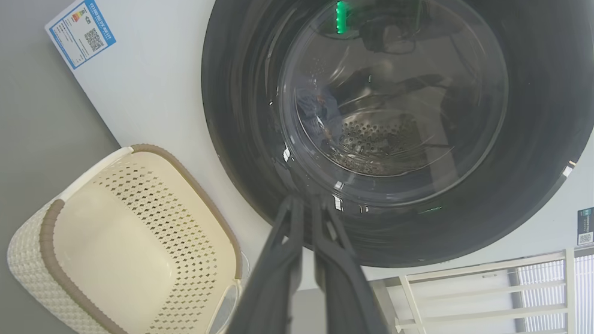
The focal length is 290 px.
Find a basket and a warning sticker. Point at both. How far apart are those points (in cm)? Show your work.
Basket: pixel (124, 253), depth ≈ 46.5 cm
Warning sticker: pixel (82, 35), depth ≈ 41.9 cm
Offset in the image plane ≈ 34.2 cm
Depth offset = 46.5 - 41.9 = 4.6 cm
Distance = √(offset in the image plane² + depth offset²) = √(34.2² + 4.6²) = 34.5 cm
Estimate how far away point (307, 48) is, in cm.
38.3
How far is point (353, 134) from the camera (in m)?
0.428
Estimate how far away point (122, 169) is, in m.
0.439
